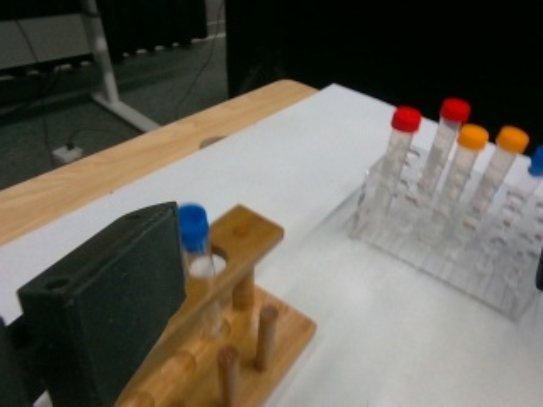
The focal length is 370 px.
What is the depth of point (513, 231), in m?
0.28
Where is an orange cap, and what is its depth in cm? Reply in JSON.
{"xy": [472, 139], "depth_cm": 26.9}
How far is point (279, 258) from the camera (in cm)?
31.0
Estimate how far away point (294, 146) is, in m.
0.45
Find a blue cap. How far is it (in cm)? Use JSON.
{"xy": [192, 212], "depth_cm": 16.3}
